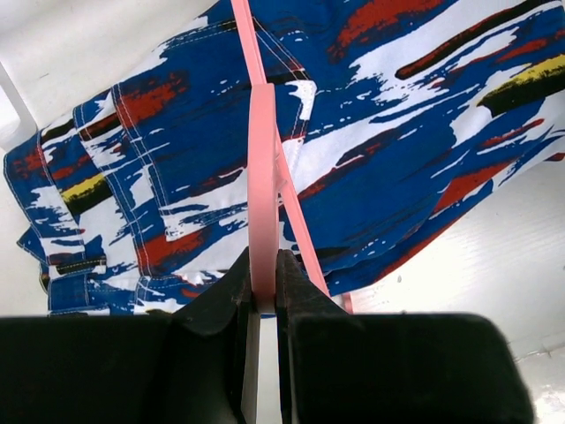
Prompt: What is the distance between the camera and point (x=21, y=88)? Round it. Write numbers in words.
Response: Thirteen inches

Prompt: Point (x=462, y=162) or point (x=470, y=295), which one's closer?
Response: Point (x=462, y=162)

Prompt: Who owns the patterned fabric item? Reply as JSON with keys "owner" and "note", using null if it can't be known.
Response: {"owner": null, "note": "can't tell the owner from the photo"}

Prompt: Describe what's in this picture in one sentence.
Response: A wrist or gripper camera view of black gripper jaws and a long pink strip over a blue, white, red, black and yellow patterned garment lying on a whitish surface.

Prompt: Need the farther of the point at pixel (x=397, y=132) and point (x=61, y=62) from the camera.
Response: Point (x=61, y=62)

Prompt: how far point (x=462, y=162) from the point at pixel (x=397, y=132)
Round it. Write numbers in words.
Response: Two inches

